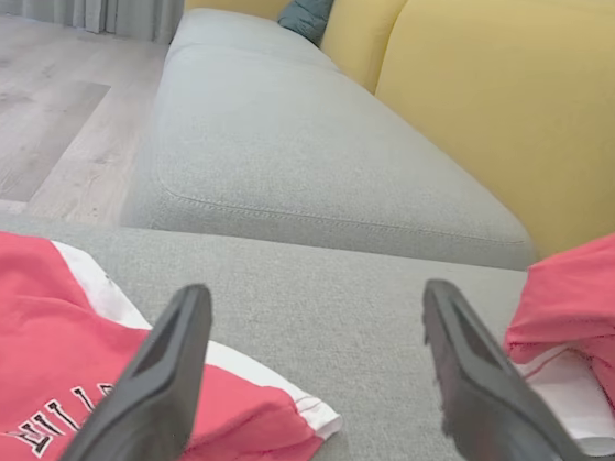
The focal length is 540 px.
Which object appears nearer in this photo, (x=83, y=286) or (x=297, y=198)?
(x=83, y=286)

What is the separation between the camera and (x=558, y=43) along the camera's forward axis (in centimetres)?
86.0

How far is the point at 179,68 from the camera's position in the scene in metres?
1.230

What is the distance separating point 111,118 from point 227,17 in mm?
749

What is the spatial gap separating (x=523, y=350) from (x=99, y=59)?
9.342ft

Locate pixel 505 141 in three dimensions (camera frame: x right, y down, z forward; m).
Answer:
(0.349, -0.157, 0.951)

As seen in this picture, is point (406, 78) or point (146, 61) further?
point (146, 61)

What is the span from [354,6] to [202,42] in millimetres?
659

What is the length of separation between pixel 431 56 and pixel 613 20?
56.1 centimetres

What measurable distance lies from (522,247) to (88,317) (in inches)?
24.96

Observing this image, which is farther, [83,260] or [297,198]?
[297,198]

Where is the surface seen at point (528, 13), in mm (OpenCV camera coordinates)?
(397, -390, 971)

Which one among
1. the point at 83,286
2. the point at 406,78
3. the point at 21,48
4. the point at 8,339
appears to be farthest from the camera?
the point at 21,48

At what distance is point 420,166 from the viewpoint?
0.848 meters

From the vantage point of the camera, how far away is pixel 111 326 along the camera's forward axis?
0.915 feet

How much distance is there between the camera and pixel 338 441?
0.879 feet

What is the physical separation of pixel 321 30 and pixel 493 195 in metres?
1.718

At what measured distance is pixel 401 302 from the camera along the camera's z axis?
16.12 inches

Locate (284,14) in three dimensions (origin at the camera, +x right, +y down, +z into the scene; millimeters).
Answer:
(-105, -977, 2471)

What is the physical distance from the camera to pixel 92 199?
4.241 ft

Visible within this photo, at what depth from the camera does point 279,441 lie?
0.245m

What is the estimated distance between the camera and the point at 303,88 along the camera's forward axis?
1.188 meters

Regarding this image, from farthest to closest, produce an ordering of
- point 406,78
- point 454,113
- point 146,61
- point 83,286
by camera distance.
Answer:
1. point 146,61
2. point 406,78
3. point 454,113
4. point 83,286
